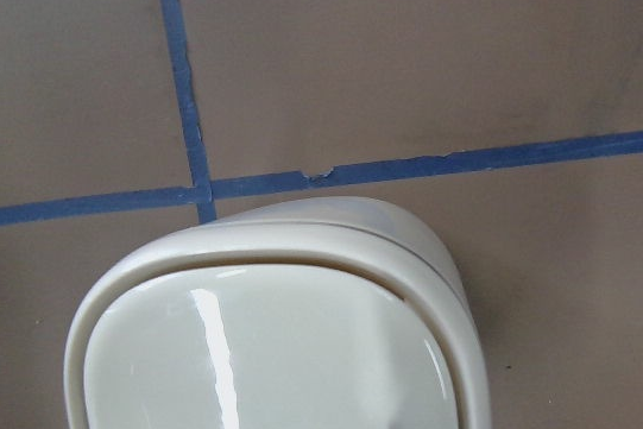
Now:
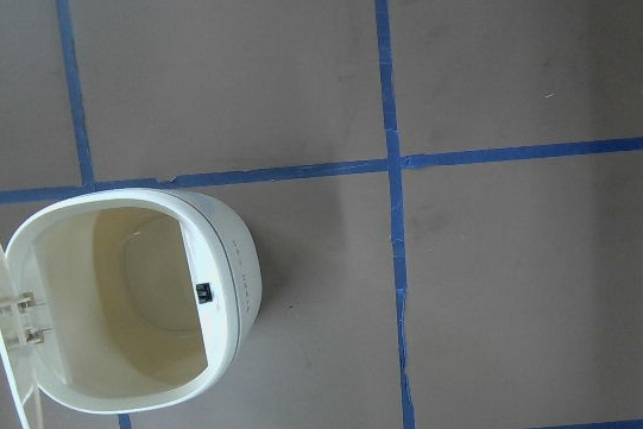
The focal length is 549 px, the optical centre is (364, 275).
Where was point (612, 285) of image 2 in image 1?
out of view
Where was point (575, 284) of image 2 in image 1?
out of view
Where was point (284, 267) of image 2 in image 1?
[501, 308]
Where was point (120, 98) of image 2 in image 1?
[246, 45]
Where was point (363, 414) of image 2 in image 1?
out of view
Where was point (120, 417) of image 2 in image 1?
out of view
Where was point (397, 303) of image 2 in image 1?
out of view
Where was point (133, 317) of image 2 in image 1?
hidden
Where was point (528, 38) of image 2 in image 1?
out of view
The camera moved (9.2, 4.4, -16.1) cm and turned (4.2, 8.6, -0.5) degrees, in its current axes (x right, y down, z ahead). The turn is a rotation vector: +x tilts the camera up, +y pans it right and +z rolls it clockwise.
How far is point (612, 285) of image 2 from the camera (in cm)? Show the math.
Match in image 1: out of view, so can't triangulate
Depth ≈ 45.2 cm
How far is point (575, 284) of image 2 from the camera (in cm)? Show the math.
Match in image 1: out of view, so can't triangulate
Depth ≈ 45.2 cm
